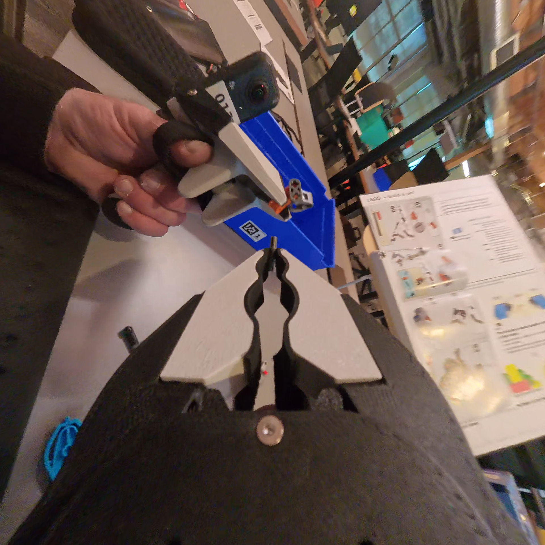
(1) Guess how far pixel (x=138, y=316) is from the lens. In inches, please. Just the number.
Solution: 9.6
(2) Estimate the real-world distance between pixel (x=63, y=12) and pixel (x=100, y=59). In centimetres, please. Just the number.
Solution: 24.3
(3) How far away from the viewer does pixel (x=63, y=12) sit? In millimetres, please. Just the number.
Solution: 413
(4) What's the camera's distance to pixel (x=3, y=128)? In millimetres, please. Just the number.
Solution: 169
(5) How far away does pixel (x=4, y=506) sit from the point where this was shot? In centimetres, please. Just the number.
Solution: 14.8
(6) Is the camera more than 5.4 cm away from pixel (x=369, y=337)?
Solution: Yes.
